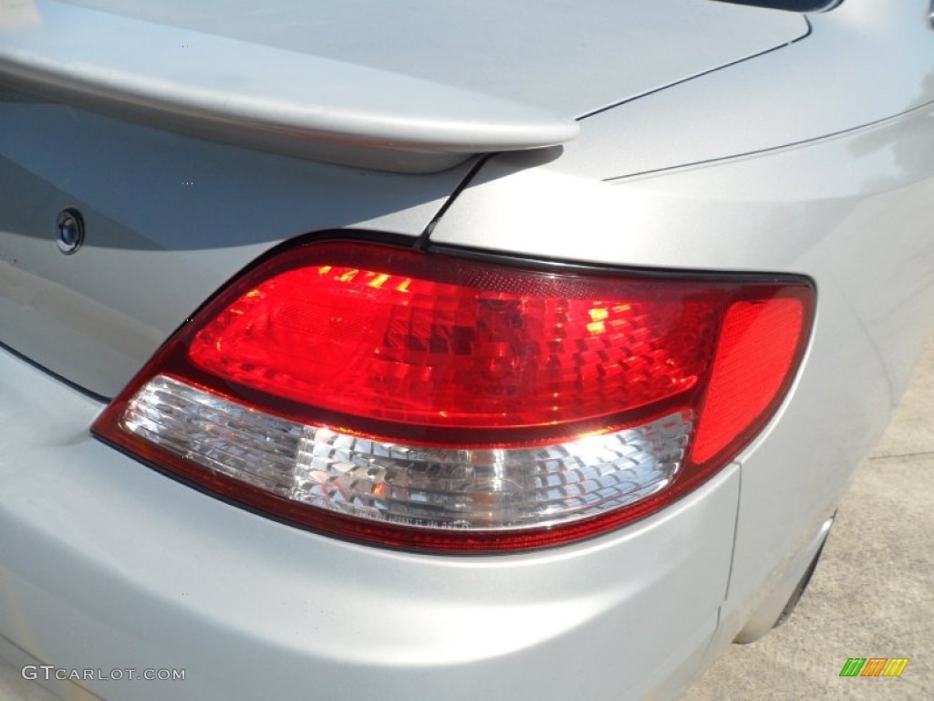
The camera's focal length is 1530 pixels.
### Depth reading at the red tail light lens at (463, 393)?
About 0.978 m.

